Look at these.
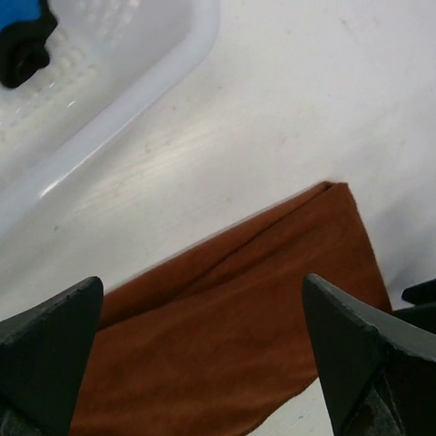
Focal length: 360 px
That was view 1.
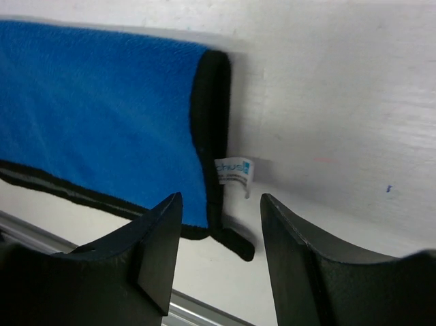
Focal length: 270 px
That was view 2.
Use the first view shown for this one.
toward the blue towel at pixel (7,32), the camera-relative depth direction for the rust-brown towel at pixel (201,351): closer
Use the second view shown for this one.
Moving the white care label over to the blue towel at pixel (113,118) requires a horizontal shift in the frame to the left.
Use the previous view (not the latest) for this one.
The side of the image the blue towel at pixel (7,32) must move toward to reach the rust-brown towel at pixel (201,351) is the right.
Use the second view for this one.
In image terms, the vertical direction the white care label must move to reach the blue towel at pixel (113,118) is up.
